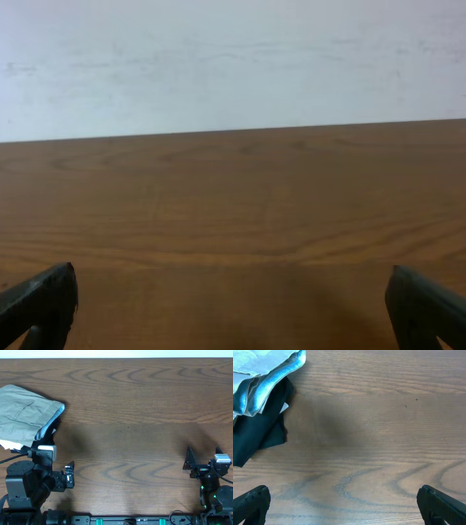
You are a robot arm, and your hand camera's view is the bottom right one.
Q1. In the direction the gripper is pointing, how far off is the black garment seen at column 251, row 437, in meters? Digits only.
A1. 0.160

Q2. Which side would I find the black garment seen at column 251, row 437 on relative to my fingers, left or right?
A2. left

